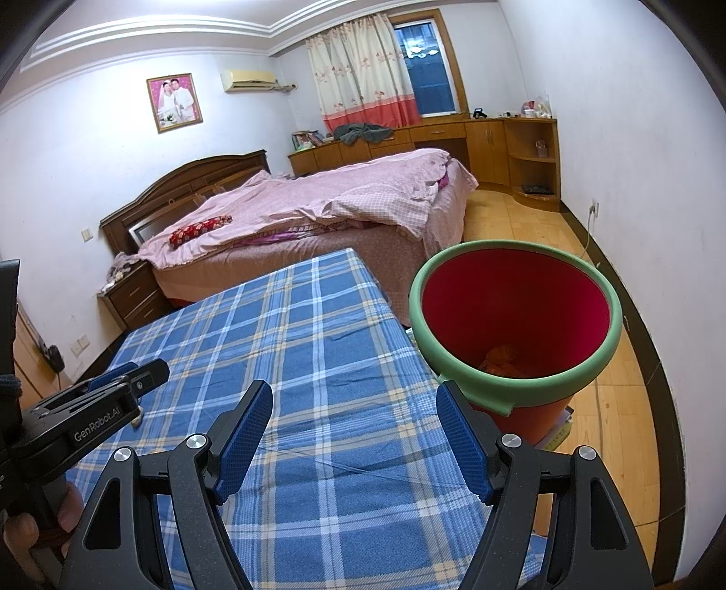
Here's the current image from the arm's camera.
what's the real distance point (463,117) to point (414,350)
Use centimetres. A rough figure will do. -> Roughly 342 cm in a straight line.
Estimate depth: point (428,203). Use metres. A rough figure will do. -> The camera is 0.86 m from point (428,203).
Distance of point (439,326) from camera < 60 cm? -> yes
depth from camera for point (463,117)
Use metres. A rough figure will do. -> Roughly 2.52 m from the viewpoint.
